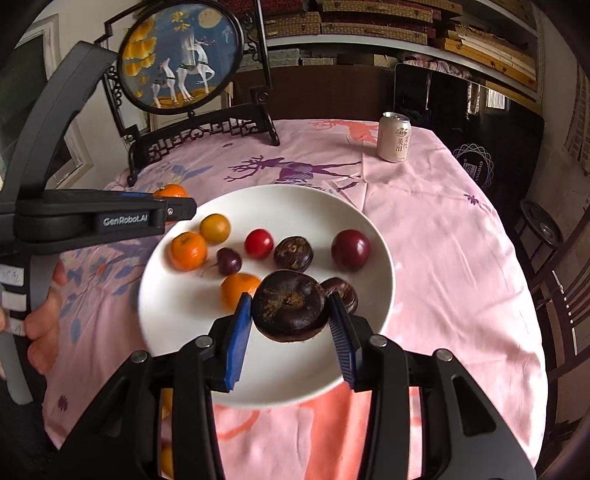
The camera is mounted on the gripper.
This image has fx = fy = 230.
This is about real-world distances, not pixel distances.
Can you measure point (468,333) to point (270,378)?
18.9 cm

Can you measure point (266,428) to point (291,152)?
44.8 cm

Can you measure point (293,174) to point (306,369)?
29.6 cm

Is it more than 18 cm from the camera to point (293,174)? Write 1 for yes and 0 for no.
1

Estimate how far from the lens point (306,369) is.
15.8 cm

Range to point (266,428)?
13.3 cm

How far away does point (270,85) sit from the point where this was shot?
43.5 cm

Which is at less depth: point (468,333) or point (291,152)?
Point (468,333)

